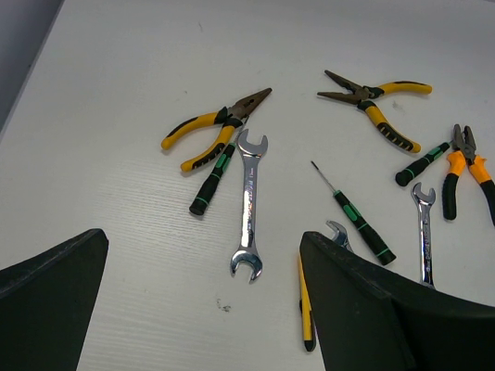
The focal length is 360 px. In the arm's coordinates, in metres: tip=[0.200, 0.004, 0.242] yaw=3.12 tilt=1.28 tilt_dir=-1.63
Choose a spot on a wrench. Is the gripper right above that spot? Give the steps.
Wrench: at (248, 205)
Where the gripper would land: (185, 302)
Error right in the picture ≈ 0.067 m
Error up in the picture ≈ 0.107 m
Picture right, in the arm's axes = (cos(yaw), sin(yaw)) = (cos(3.12), sin(3.12)) = (-1.000, 0.022)
Picture up, in the arm's axes = (-sin(yaw), cos(yaw)) = (-0.022, -1.000)
Move = error right * picture right + error up * picture up = 0.067 * (-1.000, 0.022) + 0.107 * (-0.022, -1.000) = (-0.069, -0.106) m
Target = tip + move = (0.200, 0.004) + (-0.069, -0.106) = (0.131, -0.102) m
Distance to move = sqrt((-0.069)^2 + (-0.106)^2) = 0.126 m
Lined up (within 0.02 m)? 0.126 >= 0.02, so no
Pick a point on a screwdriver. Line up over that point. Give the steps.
Screwdriver: at (352, 213)
Where the gripper would land: (185, 302)
Error right in the picture ≈ 0.185 m
Error up in the picture ≈ 0.099 m
Picture right, in the arm's axes = (cos(yaw), sin(yaw)) = (cos(3.12), sin(3.12)) = (-1.000, 0.022)
Picture up, in the arm's axes = (-sin(yaw), cos(yaw)) = (-0.022, -1.000)
Move = error right * picture right + error up * picture up = 0.185 * (-1.000, 0.022) + 0.099 * (-0.022, -1.000) = (-0.187, -0.095) m
Target = tip + move = (0.200, 0.004) + (-0.187, -0.095) = (0.013, -0.091) m
Distance to move = sqrt((-0.187)^2 + (-0.095)^2) = 0.210 m
Lined up to begin with (within 0.02 m)? 0.210 >= 0.02, so no
